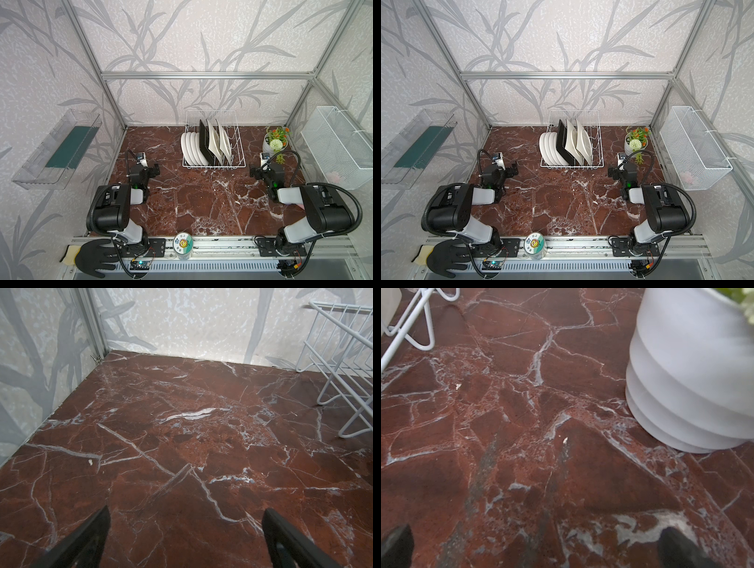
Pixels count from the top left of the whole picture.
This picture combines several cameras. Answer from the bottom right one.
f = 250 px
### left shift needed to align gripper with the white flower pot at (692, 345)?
no

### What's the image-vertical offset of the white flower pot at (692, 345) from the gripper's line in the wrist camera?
5.2 cm up

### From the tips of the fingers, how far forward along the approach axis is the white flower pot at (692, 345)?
6.1 cm

